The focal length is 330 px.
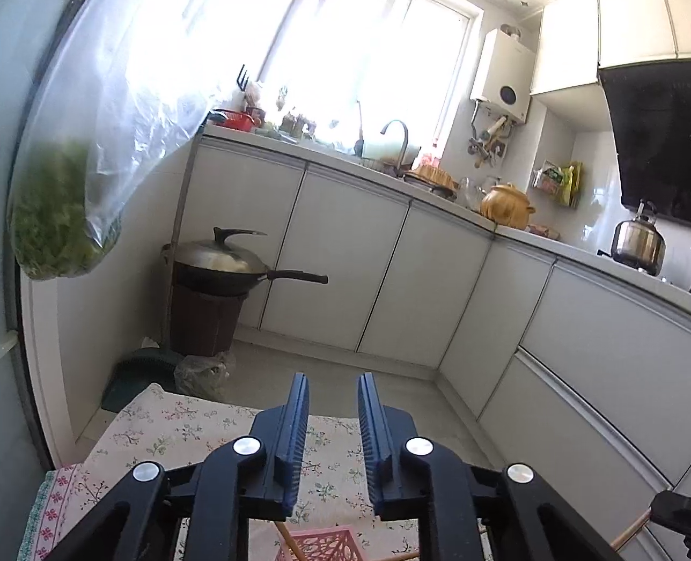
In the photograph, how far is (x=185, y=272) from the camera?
2.721 ft

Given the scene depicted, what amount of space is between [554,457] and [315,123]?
178.0 centimetres

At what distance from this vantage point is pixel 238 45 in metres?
0.995

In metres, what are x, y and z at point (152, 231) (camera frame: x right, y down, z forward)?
(-0.572, -0.154, 0.860)

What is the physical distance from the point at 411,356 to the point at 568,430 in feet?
2.598

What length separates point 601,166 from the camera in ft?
4.178

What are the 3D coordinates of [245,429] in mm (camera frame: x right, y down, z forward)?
(-157, 234, 468)

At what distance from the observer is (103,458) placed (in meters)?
0.302

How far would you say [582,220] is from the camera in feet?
4.531

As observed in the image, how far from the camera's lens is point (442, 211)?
122.9cm

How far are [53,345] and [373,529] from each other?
1.609 ft

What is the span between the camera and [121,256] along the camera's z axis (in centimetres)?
67.9

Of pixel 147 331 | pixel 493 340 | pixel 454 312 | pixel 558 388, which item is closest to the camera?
pixel 558 388

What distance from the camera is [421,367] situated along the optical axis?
142.9 cm

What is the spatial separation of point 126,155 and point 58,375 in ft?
1.106

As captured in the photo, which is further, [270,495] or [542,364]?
[542,364]

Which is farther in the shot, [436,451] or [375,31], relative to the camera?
[375,31]

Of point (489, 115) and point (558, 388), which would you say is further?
point (489, 115)

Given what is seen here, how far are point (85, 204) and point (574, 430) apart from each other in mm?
1038

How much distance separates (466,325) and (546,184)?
87.4 cm

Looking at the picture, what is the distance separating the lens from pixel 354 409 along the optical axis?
1.099 metres

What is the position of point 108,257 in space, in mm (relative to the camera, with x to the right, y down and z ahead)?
(-534, -61, 609)

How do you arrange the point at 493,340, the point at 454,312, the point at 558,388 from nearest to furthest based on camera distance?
the point at 558,388, the point at 493,340, the point at 454,312
